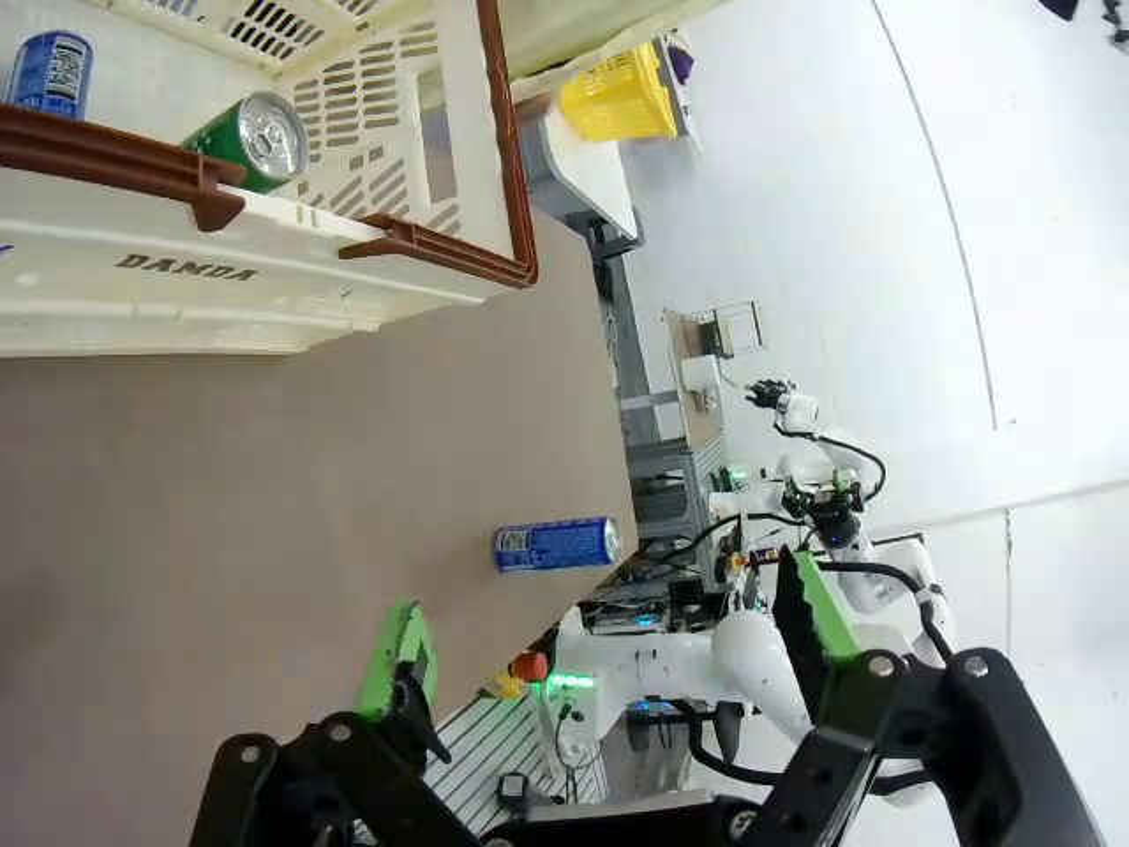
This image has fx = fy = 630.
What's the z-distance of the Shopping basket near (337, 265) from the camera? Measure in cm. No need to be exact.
26 cm
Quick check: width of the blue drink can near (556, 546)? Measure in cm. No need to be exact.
5 cm
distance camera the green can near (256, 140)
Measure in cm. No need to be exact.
25 cm
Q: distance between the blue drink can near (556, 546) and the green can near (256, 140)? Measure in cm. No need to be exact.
49 cm
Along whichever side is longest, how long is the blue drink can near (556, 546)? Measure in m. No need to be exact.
0.14 m
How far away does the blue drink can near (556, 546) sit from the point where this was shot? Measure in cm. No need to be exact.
66 cm
